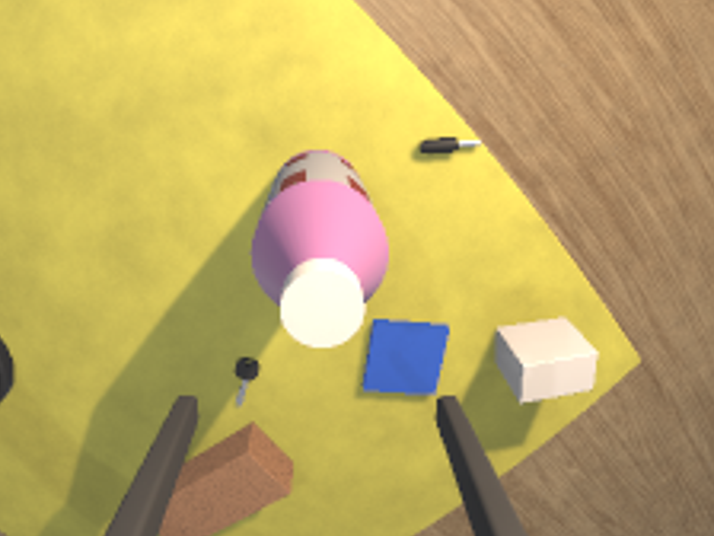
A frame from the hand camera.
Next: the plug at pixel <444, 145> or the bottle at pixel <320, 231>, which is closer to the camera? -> The bottle
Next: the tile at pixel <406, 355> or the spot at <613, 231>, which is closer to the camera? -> The tile at pixel <406, 355>
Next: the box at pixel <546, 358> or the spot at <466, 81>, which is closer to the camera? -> The box at pixel <546, 358>
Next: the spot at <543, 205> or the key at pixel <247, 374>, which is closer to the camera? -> The key at pixel <247, 374>
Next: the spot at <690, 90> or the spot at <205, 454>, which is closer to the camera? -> The spot at <205, 454>
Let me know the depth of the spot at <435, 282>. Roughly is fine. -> 415 millimetres
